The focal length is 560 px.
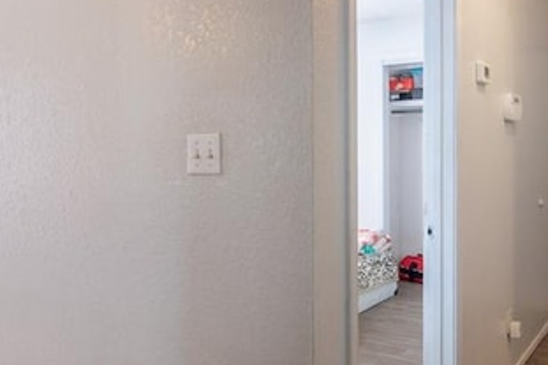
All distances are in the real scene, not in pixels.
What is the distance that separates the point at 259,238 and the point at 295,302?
7.3 inches

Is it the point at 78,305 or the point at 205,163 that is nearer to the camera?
the point at 205,163

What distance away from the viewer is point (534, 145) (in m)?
3.39

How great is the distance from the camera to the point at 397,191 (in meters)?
5.49

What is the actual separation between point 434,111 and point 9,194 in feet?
5.21

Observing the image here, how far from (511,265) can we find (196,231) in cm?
203

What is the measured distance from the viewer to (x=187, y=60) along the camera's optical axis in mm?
1556

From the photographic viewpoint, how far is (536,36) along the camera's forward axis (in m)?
3.41

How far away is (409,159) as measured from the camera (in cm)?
553

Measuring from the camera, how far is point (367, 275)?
436 cm

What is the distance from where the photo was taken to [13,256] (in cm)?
206

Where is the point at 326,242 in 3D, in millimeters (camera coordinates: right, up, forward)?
(140, -152, 1424)

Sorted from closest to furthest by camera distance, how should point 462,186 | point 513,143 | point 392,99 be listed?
1. point 462,186
2. point 513,143
3. point 392,99

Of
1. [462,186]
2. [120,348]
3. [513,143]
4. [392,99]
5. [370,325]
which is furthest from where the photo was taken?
[392,99]

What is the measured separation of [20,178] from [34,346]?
57 cm

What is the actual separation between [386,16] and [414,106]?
92cm

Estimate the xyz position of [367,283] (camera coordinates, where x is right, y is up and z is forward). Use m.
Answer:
(0.75, -0.78, 4.35)

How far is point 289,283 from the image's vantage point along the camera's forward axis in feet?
4.66

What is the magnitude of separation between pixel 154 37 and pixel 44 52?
498mm

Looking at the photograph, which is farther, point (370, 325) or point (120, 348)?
point (370, 325)

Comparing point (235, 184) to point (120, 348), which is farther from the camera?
point (120, 348)

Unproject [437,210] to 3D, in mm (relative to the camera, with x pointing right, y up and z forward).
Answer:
(663, -113, 2175)

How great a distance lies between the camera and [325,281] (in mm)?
1430
